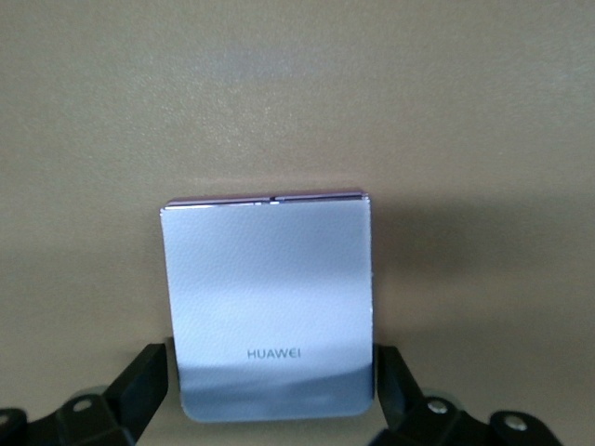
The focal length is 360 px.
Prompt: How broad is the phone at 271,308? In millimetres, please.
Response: 73 millimetres.

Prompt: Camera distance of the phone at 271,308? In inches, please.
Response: 5.1 inches.

